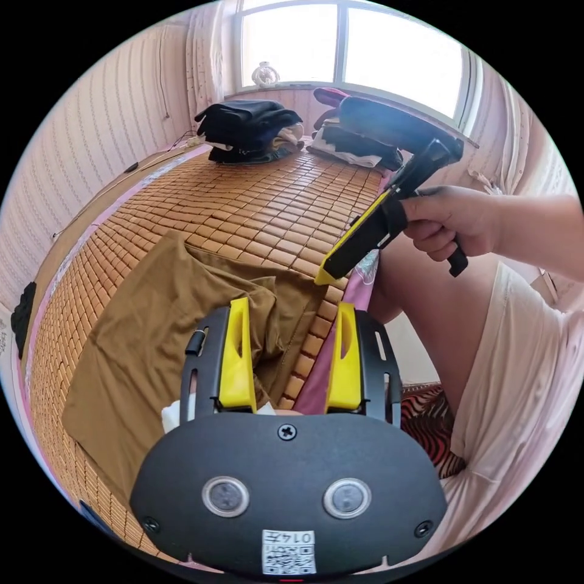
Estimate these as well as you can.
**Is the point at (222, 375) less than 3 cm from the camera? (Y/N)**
N

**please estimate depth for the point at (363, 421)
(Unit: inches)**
1.9 in

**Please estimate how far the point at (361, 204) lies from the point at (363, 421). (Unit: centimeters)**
36.6 cm

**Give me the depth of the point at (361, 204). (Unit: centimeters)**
30.6 cm

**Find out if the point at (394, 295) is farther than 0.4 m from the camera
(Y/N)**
N

